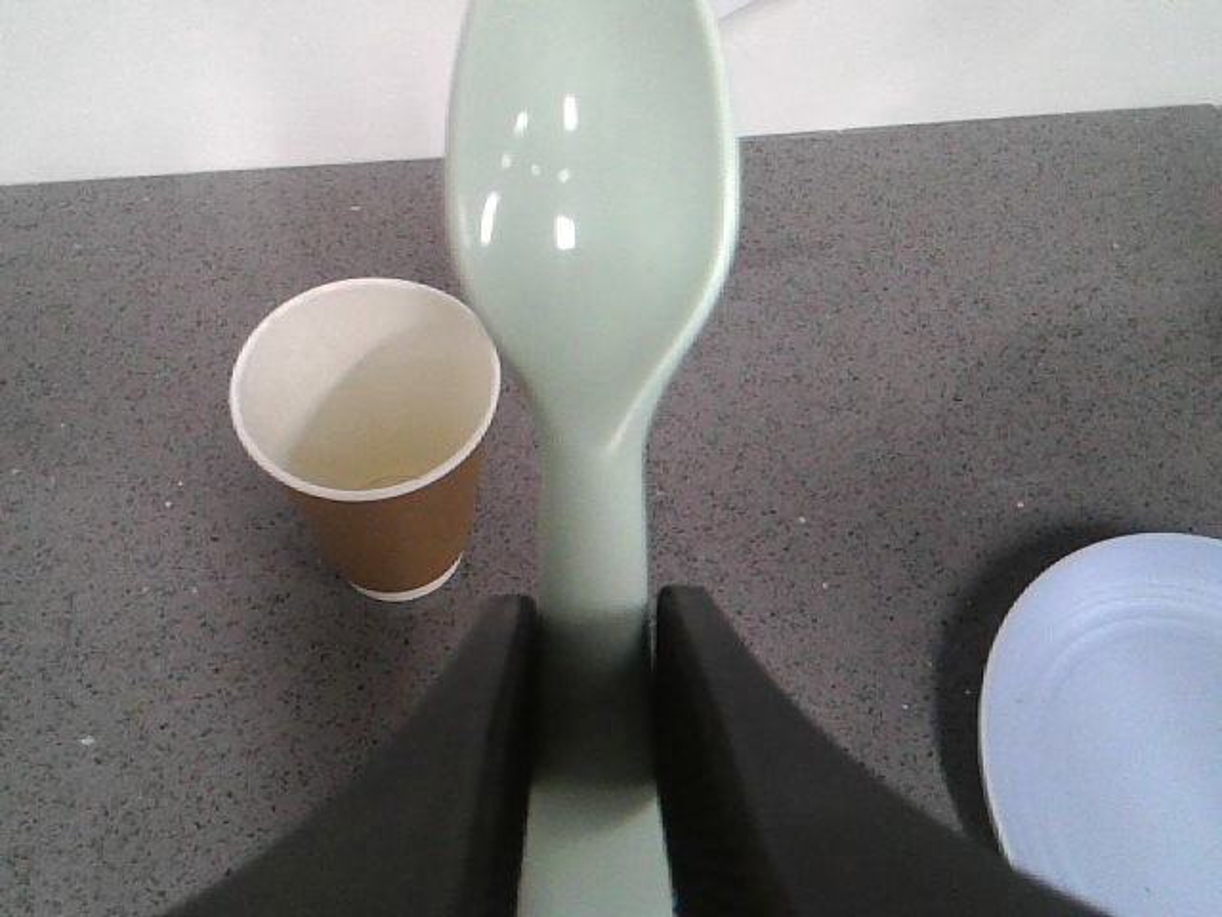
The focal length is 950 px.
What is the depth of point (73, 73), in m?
0.460
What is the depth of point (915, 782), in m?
0.385
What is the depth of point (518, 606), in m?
0.108
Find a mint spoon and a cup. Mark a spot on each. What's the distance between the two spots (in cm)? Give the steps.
Mint spoon: at (590, 230), depth ≈ 11.8 cm
Cup: at (371, 440), depth ≈ 39.6 cm
Offset in the image plane ≈ 9.8 cm
Depth offset = 39.6 - 11.8 = 27.8 cm
Straight-line distance = √(offset in the image plane² + depth offset²) = √(9.8² + 27.8²) = 29.5 cm
